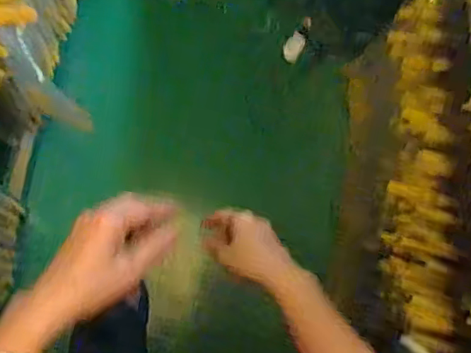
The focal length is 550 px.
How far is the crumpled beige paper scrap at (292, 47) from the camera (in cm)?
148.6
